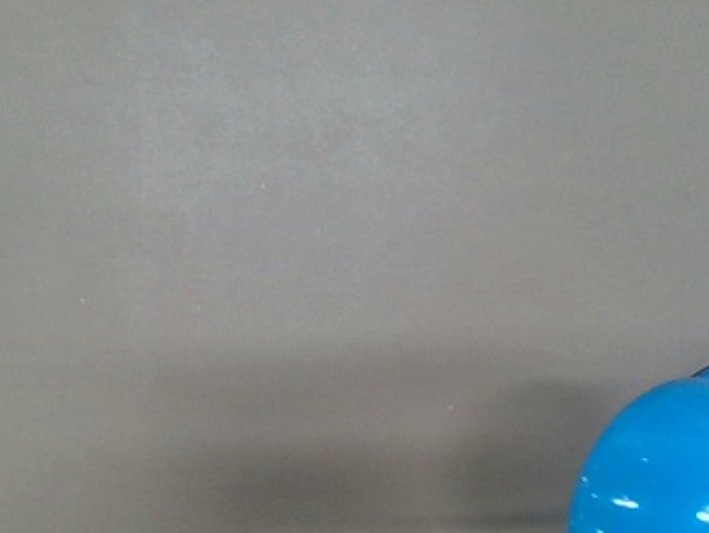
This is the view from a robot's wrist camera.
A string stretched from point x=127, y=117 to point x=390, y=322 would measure 0.228 m.
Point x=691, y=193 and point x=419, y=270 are 0.192 m apart.
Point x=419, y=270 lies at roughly 0.558 m from the camera.
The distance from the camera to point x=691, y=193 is 0.566 m.
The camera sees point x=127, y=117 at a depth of 0.540 m.
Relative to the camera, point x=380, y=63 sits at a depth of 0.547 m.
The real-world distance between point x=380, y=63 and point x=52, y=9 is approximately 0.222 m.
